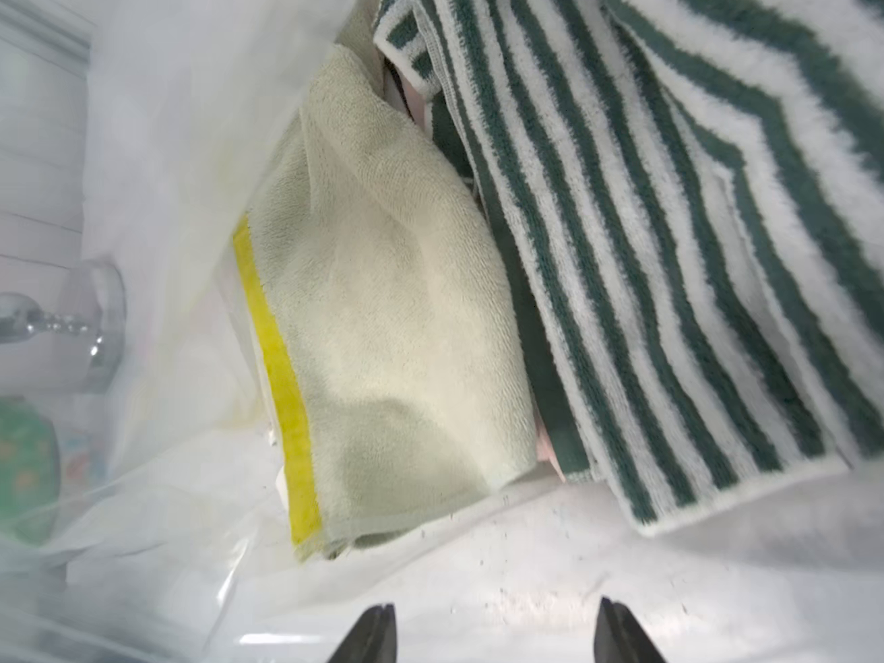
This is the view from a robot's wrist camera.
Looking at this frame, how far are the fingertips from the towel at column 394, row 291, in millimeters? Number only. 152
